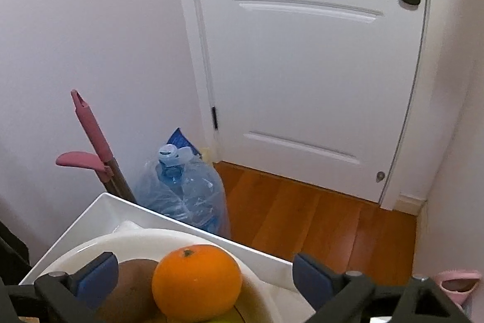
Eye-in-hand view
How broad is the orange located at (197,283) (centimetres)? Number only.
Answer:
6
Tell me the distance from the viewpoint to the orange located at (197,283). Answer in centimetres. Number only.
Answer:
17
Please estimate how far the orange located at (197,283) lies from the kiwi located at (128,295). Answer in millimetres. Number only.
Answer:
55
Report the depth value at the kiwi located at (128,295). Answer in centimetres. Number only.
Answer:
20
